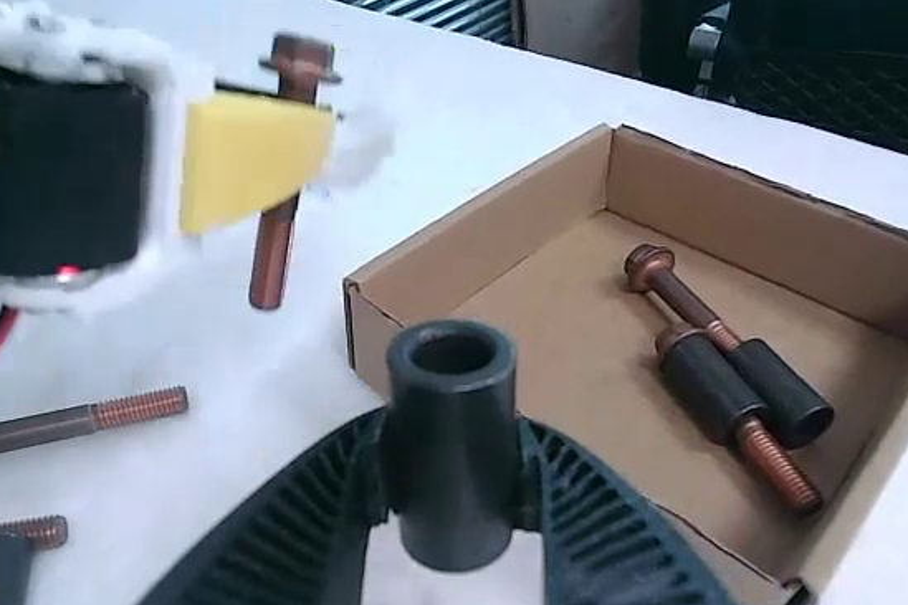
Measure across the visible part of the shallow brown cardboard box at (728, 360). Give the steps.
Real span ≈ 15.8 cm
Opposite edges: (463, 207), (898, 459)
Span in the image = √((898 - 463)² + (459 - 207)²) = 503 px
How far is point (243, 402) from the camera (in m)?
0.254
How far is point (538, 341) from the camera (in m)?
0.280
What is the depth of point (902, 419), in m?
0.205
